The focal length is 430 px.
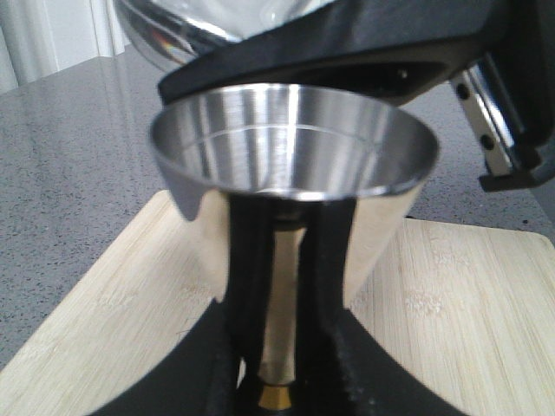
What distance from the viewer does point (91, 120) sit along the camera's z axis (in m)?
0.503

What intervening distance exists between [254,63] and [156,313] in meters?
0.168

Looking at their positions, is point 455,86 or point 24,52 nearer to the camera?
point 455,86

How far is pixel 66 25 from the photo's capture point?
68.8 centimetres

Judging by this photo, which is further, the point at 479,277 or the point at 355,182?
the point at 479,277

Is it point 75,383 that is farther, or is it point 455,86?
point 75,383

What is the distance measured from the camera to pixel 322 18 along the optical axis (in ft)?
0.301

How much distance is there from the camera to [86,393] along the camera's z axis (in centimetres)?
18.1

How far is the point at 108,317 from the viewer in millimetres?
218

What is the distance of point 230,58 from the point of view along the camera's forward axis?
0.303 ft

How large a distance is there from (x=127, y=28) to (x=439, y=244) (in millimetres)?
239

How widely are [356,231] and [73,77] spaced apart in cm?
69.5

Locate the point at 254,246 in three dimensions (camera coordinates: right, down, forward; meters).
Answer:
(-0.003, 0.008, 0.061)

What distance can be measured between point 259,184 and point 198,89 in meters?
0.025

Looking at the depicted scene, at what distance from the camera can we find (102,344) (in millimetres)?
204

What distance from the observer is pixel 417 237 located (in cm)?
28.6

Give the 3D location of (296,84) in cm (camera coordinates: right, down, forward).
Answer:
(0.5, -2.7, 10.7)

